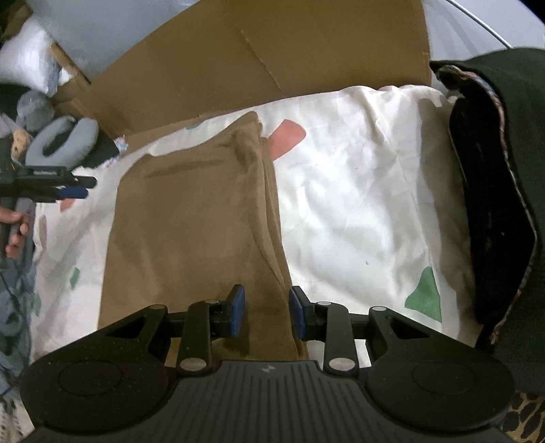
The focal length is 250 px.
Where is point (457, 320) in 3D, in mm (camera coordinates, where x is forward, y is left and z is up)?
(135, -130, -61)

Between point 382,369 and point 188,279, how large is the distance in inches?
6.36

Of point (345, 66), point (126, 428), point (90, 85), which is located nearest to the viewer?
point (126, 428)

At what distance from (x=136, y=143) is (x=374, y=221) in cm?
65.4

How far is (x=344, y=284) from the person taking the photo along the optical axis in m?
0.191

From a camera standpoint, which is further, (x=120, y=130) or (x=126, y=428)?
(x=120, y=130)

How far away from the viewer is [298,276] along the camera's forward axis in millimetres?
213

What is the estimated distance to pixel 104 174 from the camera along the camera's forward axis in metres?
0.534

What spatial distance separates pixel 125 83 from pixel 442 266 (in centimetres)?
68.5

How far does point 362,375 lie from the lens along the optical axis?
0.170 feet

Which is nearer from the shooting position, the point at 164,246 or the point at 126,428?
the point at 126,428

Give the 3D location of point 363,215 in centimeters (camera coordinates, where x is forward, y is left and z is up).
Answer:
(21.2, -8.1, 1.5)

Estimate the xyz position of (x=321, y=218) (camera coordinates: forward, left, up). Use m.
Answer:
(0.231, -0.046, 0.013)

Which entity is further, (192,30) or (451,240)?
(192,30)

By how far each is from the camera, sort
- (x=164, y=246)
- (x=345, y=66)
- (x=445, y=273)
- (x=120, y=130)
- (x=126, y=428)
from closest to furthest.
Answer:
(x=126, y=428) < (x=445, y=273) < (x=164, y=246) < (x=345, y=66) < (x=120, y=130)

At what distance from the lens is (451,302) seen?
0.469 feet

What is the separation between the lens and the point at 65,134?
1.871 feet

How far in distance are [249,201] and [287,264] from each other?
0.059 m

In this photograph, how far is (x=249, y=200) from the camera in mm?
203

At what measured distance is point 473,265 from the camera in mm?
147

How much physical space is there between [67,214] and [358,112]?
2.163ft

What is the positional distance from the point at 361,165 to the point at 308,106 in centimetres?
14.0

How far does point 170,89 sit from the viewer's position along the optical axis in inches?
17.85
